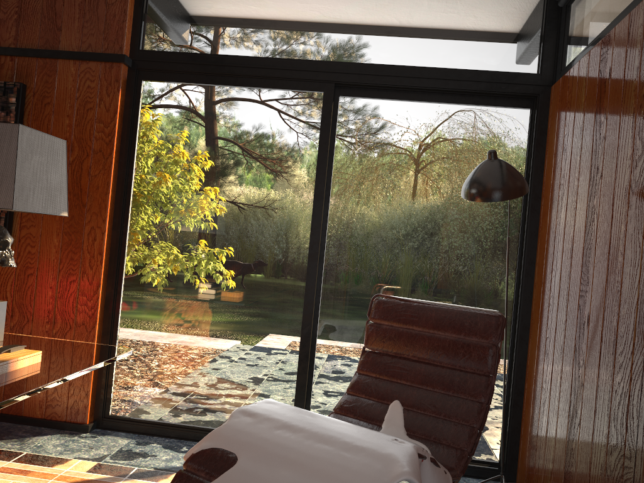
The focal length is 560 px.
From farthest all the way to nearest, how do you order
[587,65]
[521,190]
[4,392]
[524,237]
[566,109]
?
[524,237], [566,109], [587,65], [521,190], [4,392]

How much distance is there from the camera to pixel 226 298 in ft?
9.58

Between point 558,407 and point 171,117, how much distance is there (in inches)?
91.3

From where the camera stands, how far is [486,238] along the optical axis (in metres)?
2.84

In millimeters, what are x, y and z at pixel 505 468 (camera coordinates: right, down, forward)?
(906, 1120, 2755)

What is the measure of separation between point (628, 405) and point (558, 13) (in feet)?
6.50

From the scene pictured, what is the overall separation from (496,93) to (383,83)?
0.57m

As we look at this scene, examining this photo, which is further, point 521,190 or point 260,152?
point 260,152

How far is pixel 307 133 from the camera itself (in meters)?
2.90

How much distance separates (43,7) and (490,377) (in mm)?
2886

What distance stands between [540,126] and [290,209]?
132 centimetres

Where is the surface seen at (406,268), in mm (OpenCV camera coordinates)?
(436, 138, 2878)

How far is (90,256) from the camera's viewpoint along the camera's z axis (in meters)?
2.91

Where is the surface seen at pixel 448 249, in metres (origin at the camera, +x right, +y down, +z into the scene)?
(0.65, 0.04, 2.86)

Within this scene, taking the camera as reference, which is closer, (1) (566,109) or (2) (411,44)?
(1) (566,109)

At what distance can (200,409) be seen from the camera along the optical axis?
2.92 metres

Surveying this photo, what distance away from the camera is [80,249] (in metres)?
2.92

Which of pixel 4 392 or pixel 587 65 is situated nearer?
pixel 4 392

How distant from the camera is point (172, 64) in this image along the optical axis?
2.96 meters

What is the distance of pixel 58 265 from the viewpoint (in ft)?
9.61

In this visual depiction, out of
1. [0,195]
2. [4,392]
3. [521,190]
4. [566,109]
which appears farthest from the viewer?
[566,109]

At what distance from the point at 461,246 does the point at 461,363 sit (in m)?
0.84

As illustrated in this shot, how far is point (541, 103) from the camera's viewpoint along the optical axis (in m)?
2.77
